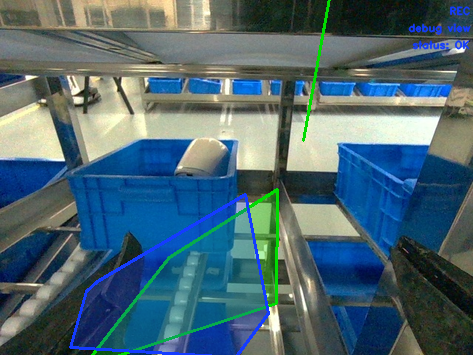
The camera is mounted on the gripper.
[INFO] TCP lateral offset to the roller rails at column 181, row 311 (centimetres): left by 10.6
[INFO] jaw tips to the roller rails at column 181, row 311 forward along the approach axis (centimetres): 22.2
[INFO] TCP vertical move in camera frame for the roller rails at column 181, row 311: down
